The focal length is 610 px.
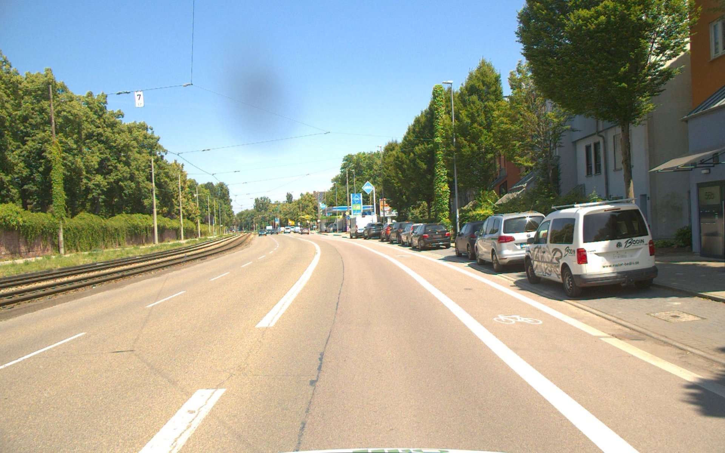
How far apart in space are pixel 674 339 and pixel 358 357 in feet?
14.9

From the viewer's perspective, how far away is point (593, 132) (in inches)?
1165

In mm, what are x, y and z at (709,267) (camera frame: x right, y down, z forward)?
(8191, 1019, 14633)

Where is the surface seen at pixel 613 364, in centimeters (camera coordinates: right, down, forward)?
(283, 156, 706)

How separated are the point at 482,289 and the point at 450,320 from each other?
192 inches

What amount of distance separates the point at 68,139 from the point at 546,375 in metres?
57.2

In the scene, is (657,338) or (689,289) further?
(689,289)

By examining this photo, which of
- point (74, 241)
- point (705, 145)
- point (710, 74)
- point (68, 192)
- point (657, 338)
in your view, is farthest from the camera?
point (68, 192)

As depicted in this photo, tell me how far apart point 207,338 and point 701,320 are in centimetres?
746

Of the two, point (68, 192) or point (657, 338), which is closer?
point (657, 338)

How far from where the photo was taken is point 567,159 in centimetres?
3271

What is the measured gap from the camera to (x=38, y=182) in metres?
53.1

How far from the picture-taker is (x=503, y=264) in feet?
61.7

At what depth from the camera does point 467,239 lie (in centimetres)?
2477

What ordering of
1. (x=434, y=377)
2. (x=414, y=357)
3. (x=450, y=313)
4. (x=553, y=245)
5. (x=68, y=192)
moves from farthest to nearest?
(x=68, y=192) > (x=553, y=245) > (x=450, y=313) > (x=414, y=357) > (x=434, y=377)

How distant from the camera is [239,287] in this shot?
16.6 metres

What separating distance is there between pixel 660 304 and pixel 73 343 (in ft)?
32.4

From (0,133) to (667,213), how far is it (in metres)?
43.7

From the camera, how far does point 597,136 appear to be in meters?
29.8

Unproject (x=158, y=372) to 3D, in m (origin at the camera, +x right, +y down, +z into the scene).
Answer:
(-2.36, 1.60, 6.86)

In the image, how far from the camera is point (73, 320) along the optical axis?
1229 cm

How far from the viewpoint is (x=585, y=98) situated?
831 inches

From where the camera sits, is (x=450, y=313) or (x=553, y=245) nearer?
(x=450, y=313)
